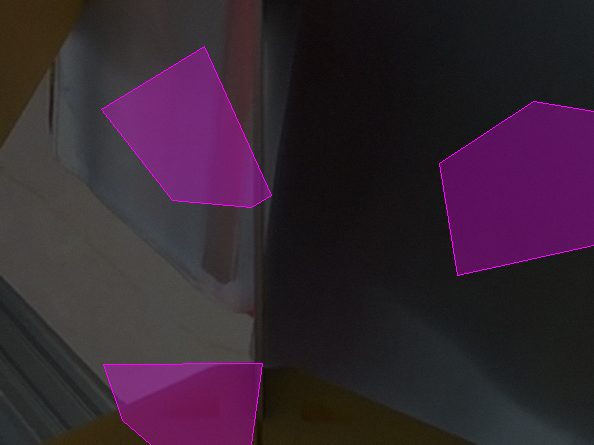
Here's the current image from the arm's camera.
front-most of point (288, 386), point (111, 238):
Point (288, 386)
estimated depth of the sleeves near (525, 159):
0.101 metres
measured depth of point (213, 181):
0.146 metres
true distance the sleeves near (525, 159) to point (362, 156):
0.027 metres
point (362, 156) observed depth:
0.121 metres
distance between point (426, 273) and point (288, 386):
0.041 metres
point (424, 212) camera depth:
0.117 metres
